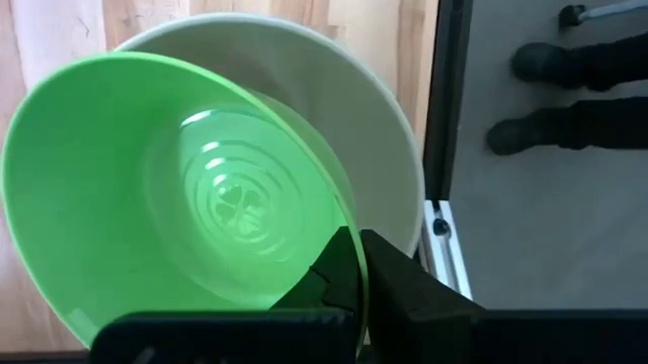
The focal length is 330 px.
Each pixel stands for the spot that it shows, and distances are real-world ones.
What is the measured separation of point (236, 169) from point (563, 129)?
3.643 feet

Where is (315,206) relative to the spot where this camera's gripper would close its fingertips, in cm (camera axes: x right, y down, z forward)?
(-1.5, -1.1, 2.0)

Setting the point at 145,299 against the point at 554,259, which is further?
the point at 554,259

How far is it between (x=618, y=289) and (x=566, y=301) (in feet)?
0.68

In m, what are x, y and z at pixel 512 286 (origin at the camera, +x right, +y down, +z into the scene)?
(0.688, 0.375, 1.203)

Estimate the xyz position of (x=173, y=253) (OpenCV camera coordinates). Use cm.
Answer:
(-6.8, 3.0, 14.5)

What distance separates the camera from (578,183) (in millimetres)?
1129

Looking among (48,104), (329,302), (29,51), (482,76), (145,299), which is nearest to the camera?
(329,302)

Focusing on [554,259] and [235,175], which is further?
[554,259]

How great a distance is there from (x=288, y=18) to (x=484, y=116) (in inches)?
40.18

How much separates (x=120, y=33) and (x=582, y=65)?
1.18 meters

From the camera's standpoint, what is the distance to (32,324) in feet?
0.70

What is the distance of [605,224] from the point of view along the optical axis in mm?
1175

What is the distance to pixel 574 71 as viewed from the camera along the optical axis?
953mm

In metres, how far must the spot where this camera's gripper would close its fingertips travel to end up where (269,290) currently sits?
0.06

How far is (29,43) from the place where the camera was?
0.18 metres

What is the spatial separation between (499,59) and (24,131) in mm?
1173

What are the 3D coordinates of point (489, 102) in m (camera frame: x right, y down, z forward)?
(0.520, -0.265, 1.041)

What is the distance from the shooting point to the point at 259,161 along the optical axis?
132 mm

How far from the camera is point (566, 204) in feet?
3.75

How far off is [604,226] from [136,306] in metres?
1.51

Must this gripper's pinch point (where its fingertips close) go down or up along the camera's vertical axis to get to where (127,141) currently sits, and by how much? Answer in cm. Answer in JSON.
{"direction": "up", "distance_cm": 3.6}

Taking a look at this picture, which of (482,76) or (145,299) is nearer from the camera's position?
(145,299)

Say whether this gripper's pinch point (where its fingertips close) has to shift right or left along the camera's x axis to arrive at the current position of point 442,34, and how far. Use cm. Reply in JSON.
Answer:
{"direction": "right", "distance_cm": 6.0}

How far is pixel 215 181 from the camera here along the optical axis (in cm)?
13.6

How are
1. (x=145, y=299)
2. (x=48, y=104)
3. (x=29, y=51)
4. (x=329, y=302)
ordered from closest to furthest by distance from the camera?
1. (x=329, y=302)
2. (x=48, y=104)
3. (x=145, y=299)
4. (x=29, y=51)

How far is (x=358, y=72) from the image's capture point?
19.4cm
